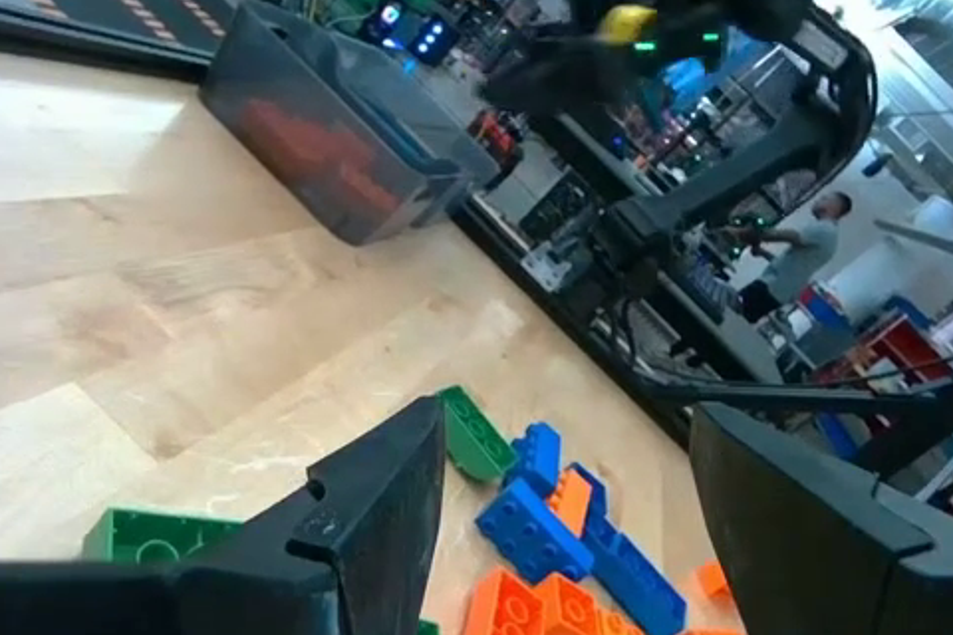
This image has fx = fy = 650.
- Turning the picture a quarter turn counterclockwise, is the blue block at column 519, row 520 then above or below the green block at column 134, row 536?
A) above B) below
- A
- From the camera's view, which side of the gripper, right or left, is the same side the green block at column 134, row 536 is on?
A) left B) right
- A
